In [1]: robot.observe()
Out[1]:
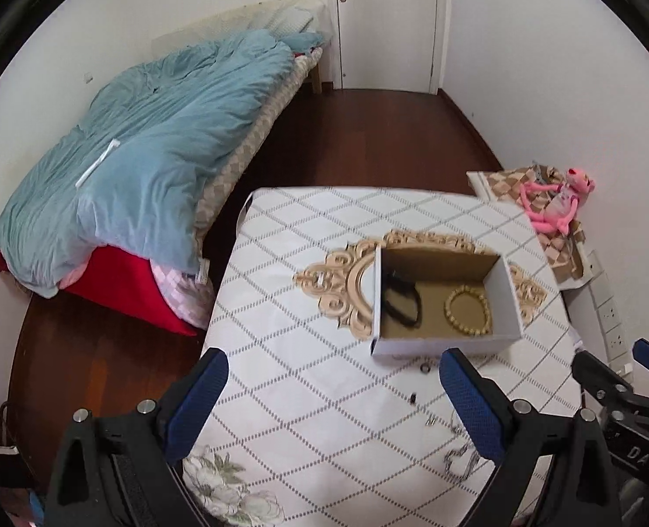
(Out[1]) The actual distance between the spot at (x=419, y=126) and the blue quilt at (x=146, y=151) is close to 1.622 m.
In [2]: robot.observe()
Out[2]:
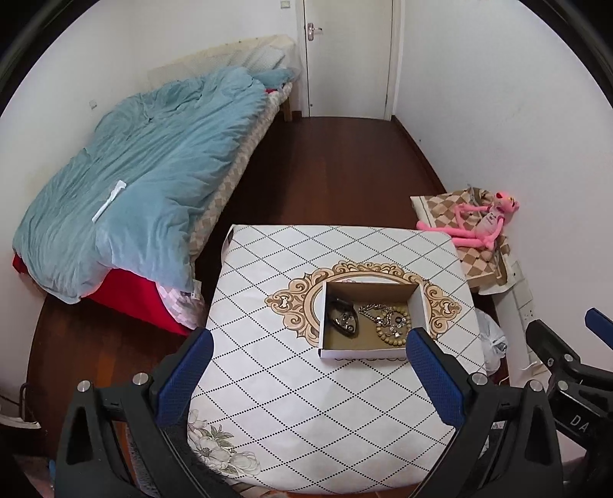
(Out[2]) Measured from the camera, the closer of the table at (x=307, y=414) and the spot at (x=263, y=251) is the table at (x=307, y=414).
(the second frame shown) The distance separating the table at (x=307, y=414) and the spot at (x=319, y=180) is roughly 1.301 m.
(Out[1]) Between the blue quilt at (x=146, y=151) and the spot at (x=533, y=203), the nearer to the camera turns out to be the blue quilt at (x=146, y=151).
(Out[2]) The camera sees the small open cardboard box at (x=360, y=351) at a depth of 0.328 m.
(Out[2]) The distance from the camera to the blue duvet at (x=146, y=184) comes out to 0.448 m.
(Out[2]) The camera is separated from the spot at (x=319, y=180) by 1.392 m.
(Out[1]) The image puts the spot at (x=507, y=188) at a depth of 0.774 m.
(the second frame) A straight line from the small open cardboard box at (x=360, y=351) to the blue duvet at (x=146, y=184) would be 0.581 m long.
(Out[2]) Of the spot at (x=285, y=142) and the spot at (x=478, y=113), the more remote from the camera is the spot at (x=285, y=142).
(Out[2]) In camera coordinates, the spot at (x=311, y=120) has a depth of 2.014 m.
